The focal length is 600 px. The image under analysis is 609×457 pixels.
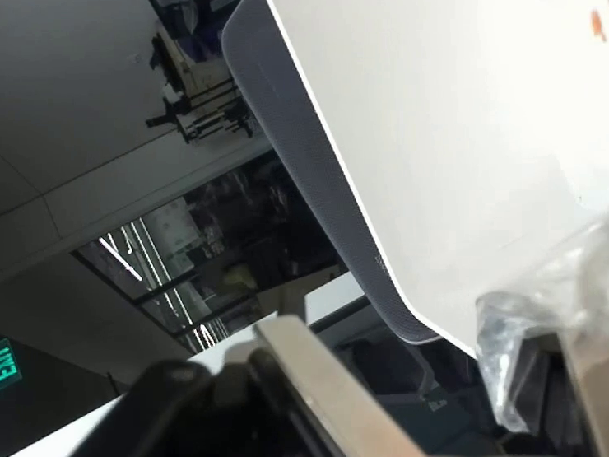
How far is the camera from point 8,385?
472.1cm

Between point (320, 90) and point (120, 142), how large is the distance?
4811mm

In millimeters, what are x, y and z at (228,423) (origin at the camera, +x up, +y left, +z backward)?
(-32, 13, -99)

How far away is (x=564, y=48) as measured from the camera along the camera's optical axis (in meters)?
0.410

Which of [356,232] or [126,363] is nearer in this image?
[356,232]

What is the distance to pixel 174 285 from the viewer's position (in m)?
5.460

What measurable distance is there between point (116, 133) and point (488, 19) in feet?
15.512

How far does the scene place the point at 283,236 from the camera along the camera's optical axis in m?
5.423

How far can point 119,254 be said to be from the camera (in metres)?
5.276

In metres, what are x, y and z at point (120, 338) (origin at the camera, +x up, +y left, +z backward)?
(-1.113, 1.858, -6.016)

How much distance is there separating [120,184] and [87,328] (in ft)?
5.035

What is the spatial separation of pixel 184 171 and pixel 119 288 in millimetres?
1237

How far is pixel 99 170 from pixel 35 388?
1944 mm

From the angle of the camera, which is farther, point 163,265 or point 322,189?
point 163,265

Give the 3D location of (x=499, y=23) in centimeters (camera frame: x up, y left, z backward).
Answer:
(14.6, -13.9, -43.9)

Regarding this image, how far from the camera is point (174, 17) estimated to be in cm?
402.9

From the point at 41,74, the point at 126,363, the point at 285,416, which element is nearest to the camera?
the point at 285,416

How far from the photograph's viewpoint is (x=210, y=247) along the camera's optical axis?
545.1 cm

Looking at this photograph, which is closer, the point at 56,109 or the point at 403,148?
the point at 403,148

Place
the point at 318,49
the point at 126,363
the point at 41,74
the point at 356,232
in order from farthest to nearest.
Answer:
the point at 126,363
the point at 41,74
the point at 356,232
the point at 318,49

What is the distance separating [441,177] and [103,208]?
4864 millimetres

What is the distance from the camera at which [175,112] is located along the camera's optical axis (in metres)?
4.863

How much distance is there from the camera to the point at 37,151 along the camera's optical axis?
178.31 inches
